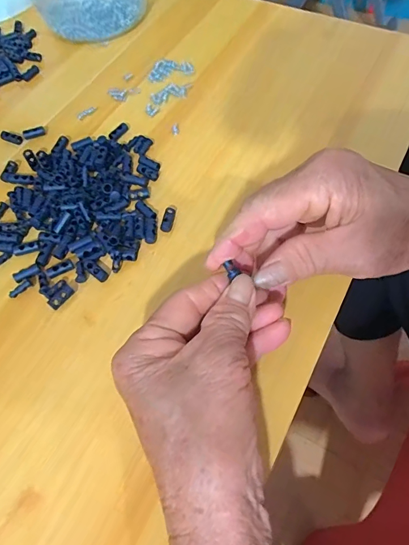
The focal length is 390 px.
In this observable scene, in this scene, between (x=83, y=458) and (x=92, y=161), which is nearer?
(x=83, y=458)

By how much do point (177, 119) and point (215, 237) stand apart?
5.36 inches

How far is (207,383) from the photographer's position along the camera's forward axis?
0.17 m

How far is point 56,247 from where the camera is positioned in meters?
0.29

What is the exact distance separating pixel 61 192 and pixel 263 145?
169mm

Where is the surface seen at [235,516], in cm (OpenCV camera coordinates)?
(1.2, 9.4, 15.1)

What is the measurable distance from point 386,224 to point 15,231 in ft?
0.84

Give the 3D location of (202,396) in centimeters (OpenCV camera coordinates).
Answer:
(-0.1, 5.3, 16.6)

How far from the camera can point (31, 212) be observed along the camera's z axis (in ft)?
1.00

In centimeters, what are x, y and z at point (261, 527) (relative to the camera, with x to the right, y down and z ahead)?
(2.4, 10.4, 16.0)

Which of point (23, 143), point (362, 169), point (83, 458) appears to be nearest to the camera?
point (362, 169)

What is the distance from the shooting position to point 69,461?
0.22m

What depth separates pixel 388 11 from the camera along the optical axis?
4.316 ft

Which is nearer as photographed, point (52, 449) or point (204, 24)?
point (52, 449)

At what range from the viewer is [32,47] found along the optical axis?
1.400ft

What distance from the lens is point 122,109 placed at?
364 mm

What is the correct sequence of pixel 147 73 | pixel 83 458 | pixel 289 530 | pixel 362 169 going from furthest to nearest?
pixel 289 530 > pixel 147 73 > pixel 83 458 > pixel 362 169

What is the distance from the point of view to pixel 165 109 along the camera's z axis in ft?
1.18

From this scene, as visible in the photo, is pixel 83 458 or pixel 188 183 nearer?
pixel 83 458

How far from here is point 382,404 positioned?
0.56 m

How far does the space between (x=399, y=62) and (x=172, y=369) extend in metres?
0.37

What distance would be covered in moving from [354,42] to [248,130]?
0.17 meters

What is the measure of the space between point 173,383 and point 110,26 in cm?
40.4
